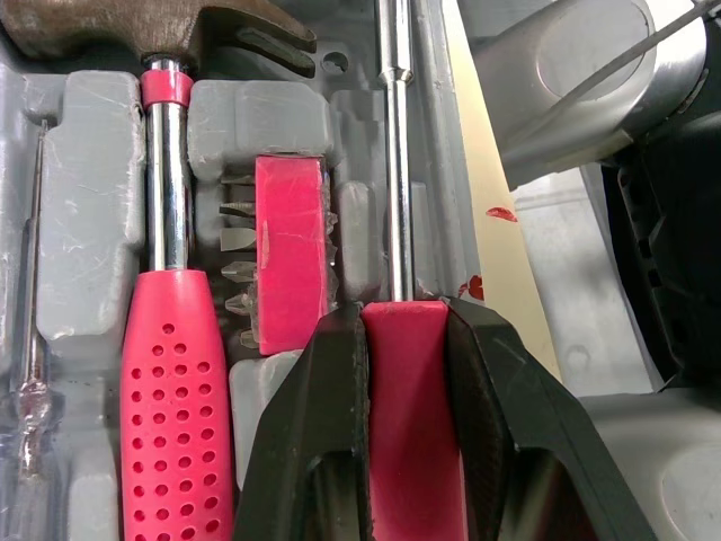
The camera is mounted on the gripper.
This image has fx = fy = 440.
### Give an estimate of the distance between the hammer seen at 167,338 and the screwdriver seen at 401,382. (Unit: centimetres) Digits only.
4.9

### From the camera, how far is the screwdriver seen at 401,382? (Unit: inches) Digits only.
3.4

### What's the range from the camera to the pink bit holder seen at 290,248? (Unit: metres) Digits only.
0.099

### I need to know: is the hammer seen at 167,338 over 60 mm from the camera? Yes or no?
yes

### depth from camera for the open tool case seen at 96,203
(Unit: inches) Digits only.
3.8

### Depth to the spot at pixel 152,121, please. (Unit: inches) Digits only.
4.0

